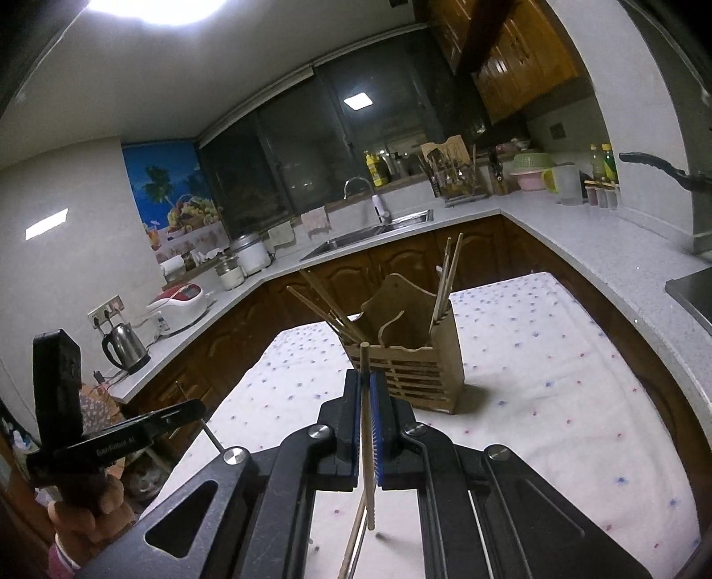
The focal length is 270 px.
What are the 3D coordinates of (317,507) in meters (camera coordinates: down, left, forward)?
(0.250, 0.055, 0.269)

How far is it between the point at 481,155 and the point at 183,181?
2.31 m

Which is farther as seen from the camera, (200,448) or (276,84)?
(276,84)

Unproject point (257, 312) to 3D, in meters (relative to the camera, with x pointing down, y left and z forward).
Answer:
(0.042, 0.620, 1.549)

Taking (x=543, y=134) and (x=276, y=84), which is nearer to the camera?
(x=543, y=134)

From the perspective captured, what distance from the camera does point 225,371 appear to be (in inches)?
48.58

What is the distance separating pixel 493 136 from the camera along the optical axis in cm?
149.1

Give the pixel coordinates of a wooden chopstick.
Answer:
[366,445]

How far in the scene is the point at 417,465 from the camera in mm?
65

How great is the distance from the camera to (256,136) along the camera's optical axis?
6.238 ft

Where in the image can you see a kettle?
[124, 349]

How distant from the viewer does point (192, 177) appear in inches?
75.23

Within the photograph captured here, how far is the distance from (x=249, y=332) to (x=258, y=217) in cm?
124.7

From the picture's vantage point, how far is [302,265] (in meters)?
1.53

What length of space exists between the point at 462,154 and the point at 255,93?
1.76 metres

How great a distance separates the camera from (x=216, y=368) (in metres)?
1.19

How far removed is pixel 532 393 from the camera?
303 mm

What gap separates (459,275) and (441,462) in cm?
137.8

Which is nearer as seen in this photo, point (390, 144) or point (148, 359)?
point (148, 359)
